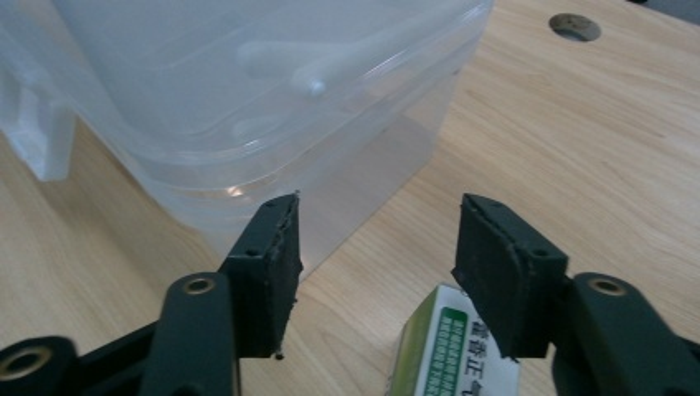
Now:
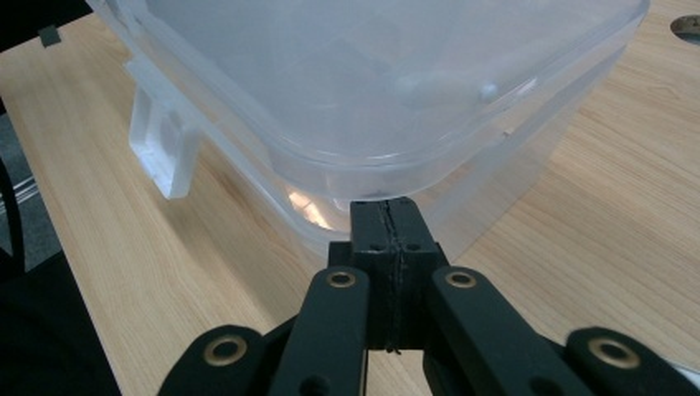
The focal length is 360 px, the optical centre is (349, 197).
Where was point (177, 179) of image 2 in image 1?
[50, 160]
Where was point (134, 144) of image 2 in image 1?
[4, 123]
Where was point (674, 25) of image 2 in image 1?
[552, 21]
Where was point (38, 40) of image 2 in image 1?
out of view
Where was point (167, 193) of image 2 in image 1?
[41, 176]
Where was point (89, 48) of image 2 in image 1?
out of view
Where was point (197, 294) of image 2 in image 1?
[88, 282]
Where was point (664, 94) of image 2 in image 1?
[540, 81]
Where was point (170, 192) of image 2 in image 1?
[44, 175]
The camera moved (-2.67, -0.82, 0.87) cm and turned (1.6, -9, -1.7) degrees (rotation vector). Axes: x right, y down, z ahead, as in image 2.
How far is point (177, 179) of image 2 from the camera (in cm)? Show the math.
Match in image 1: (50, 160)
Lens distortion: small
With the camera's turn undone = (50, 160) rotated by (-1.6, 9, 1.7) degrees = (137, 166)
Parallax in x = 137 − 177 = -40 px
Pixels from centre = 137 − 349 = -212 px
Depth = (focal length × move right − pixels from centre × move ahead) / parallax = (360 × (-2.67) − (-212) × 0.87) / (-40) = (-961.2 − (-184.44)) / (-40) = -776.76 / (-40) = 19.4 cm
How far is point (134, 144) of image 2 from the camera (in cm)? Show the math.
Match in image 1: (4, 123)
Lens distortion: small
With the camera's turn undone = (4, 123) rotated by (-1.6, 9, 1.7) degrees = (102, 134)
Parallax in x = 102 − 134 = -32 px
Pixels from centre = 102 − 349 = -247 px
Depth = (focal length × move right − pixels from centre × move ahead) / parallax = (360 × (-2.67) − (-247) × 0.87) / (-32) = (-961.2 − (-214.89)) / (-32) = -746.31 / (-32) = 23.3 cm
